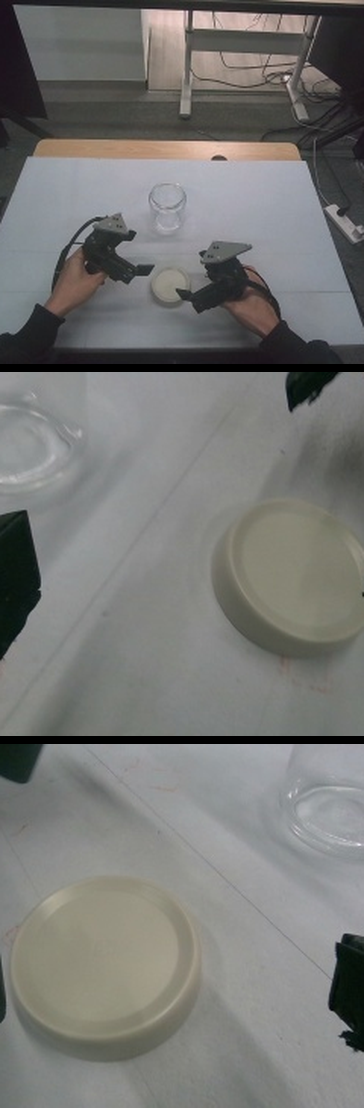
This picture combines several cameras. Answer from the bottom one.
The real-world width of the lid located at <108, 964> is close to eight centimetres.
Along the camera's viewing axis, the lid located at <108, 964> is fourteen centimetres out.
